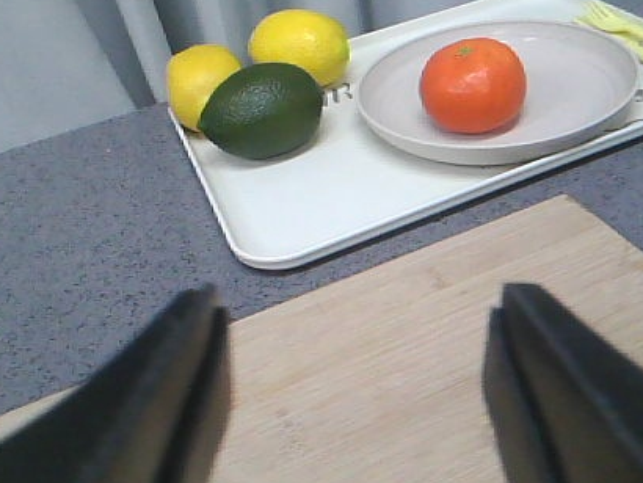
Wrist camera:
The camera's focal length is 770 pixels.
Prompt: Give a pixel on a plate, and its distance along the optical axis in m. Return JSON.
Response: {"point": [574, 96], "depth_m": 0.541}

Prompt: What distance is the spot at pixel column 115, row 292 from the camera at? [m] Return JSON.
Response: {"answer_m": 0.462}

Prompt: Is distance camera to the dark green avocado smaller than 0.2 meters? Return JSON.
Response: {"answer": false}

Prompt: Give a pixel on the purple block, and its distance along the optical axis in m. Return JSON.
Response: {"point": null, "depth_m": null}

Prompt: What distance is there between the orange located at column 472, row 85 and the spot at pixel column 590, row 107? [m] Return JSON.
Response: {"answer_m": 0.101}

